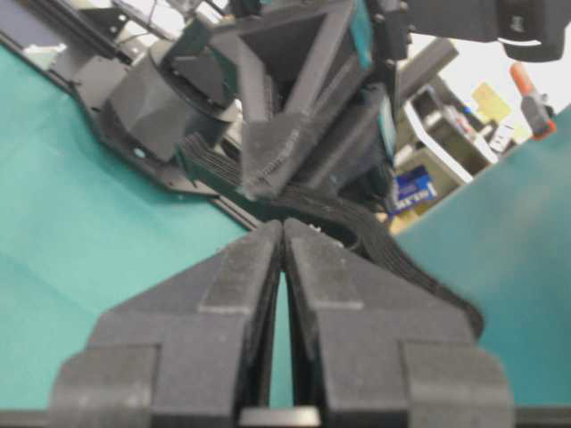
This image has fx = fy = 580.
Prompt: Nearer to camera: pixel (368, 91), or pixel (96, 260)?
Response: pixel (368, 91)

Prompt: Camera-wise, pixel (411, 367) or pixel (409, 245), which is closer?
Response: pixel (411, 367)

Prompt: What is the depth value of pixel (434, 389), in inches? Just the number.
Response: 3.1

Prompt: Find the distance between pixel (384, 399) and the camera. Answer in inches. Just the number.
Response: 3.0

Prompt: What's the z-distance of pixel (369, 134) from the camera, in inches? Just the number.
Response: 9.4

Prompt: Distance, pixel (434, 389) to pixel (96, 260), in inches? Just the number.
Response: 17.3

